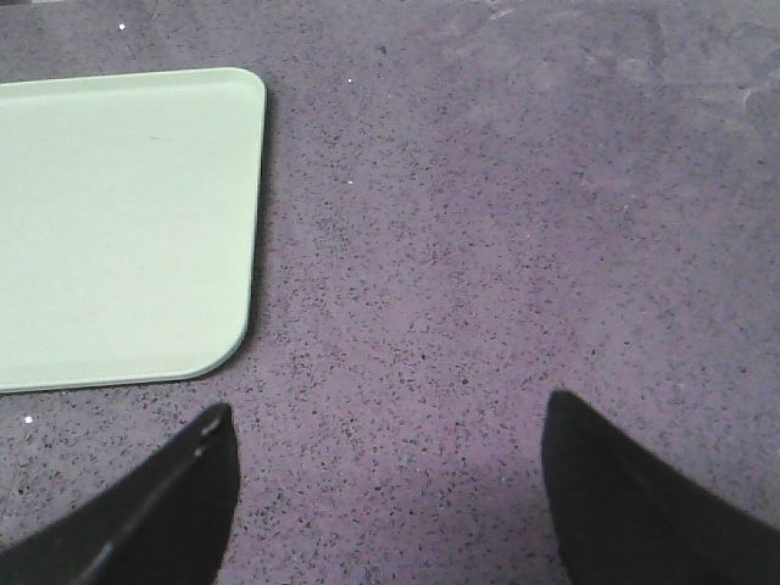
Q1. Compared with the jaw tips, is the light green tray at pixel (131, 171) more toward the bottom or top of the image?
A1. top

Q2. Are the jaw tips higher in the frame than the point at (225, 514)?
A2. yes

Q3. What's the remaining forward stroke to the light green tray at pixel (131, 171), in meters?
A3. 0.330 m

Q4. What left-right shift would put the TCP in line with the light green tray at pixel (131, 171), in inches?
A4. left: 7.4 in

